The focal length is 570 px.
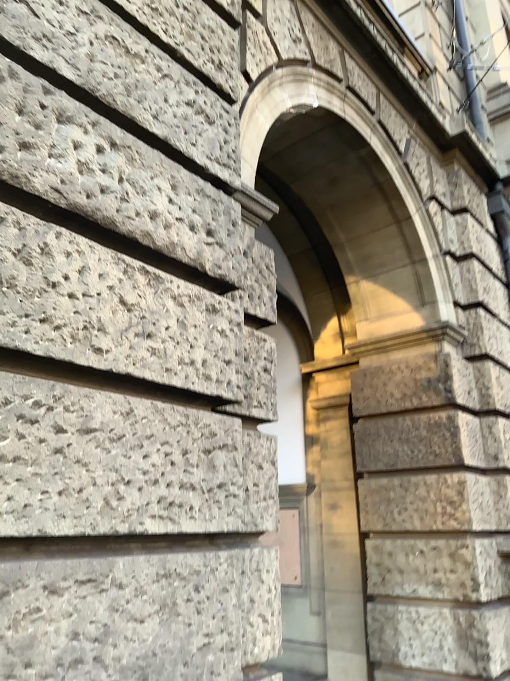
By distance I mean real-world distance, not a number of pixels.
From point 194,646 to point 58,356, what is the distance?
3.48ft

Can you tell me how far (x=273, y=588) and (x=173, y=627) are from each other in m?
0.81

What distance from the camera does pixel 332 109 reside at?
4188mm

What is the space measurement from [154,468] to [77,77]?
1.41 meters

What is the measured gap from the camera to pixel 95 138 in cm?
203

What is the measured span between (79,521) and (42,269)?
0.77 m

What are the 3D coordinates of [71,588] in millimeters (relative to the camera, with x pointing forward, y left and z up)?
(1591, 513, -715)

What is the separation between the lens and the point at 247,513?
7.59 ft

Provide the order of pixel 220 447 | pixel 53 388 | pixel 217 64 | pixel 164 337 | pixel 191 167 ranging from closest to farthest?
pixel 53 388 → pixel 164 337 → pixel 220 447 → pixel 191 167 → pixel 217 64

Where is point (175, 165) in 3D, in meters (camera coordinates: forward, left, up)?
(2.35, 0.33, 0.70)

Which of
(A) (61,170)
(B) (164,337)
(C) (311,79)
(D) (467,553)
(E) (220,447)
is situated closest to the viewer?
(A) (61,170)

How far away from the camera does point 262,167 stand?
16.1 feet

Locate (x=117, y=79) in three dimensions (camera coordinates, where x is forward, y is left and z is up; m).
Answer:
(2.18, 0.53, 0.97)

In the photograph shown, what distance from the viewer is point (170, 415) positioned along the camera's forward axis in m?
2.03

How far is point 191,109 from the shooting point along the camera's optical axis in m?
2.53

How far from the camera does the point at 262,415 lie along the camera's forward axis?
2.69 metres

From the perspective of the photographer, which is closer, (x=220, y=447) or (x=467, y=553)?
(x=220, y=447)

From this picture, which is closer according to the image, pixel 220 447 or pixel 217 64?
pixel 220 447

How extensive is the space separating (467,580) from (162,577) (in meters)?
3.46

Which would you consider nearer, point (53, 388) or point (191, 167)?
point (53, 388)

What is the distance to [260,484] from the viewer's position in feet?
8.33

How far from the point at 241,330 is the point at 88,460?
1002mm

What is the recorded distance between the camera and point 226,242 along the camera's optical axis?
251cm
